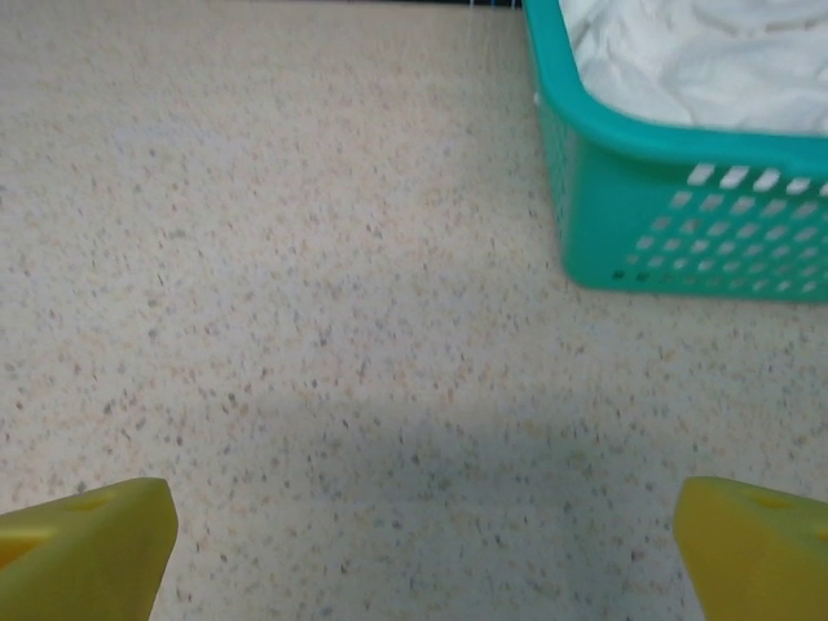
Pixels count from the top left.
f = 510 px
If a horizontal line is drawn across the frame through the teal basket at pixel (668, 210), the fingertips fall below it.
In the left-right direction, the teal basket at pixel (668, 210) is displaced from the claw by 0.088 m right.
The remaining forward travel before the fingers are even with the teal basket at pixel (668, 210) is 0.110 m.
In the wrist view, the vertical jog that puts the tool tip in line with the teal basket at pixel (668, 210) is 0.026 m up.
